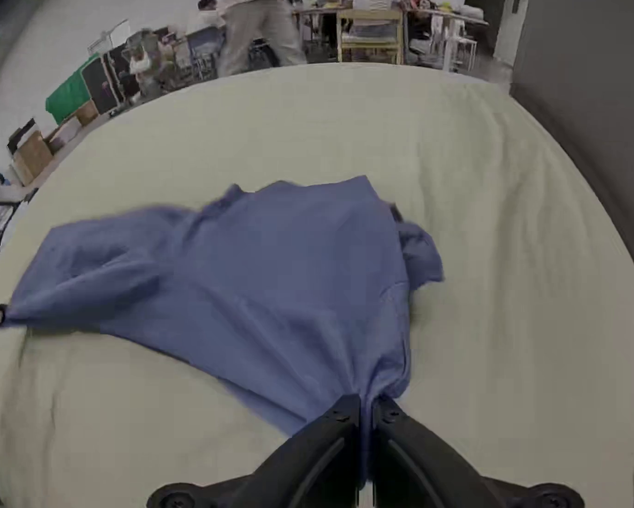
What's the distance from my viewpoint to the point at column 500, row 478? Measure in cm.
About 10.9 cm.
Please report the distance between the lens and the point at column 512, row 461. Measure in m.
About 0.113 m.
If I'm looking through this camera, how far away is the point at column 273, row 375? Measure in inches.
About 5.2 in.
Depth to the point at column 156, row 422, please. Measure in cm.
About 17.2 cm.
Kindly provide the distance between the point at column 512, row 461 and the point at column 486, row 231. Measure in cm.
About 23.0 cm.
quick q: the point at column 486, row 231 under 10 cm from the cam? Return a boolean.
False
